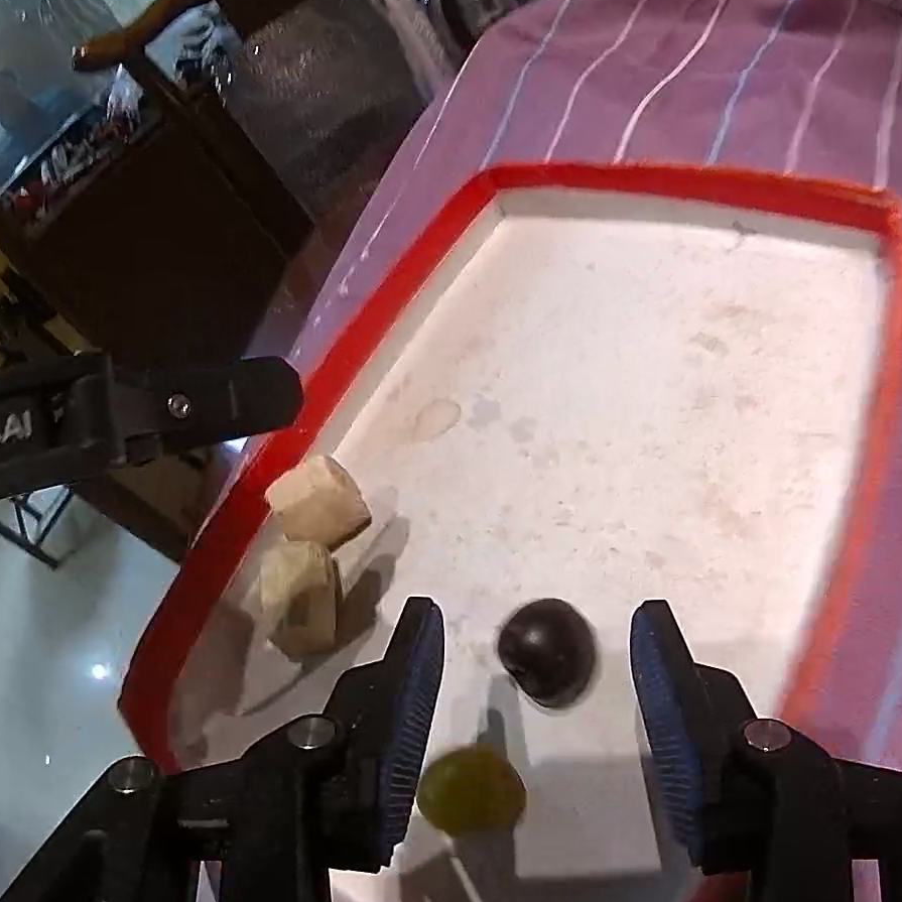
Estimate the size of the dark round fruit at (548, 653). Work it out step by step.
True size: about 2.6 cm
Edge pixels: (517, 685), (584, 617)
Size in the image = sqrt((584 - 517)^2 + (685 - 617)^2) = 95 px
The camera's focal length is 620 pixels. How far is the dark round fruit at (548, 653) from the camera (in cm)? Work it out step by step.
Distance = focal length * true size / size in the image = 620 * 2.6 / 95 = 17.0 cm
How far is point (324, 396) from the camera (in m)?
0.247
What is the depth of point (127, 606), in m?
1.358
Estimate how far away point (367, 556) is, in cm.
21.5
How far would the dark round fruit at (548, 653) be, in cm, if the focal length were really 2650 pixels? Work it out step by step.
Distance = focal length * true size / size in the image = 2650 * 2.6 / 95 = 72.5 cm
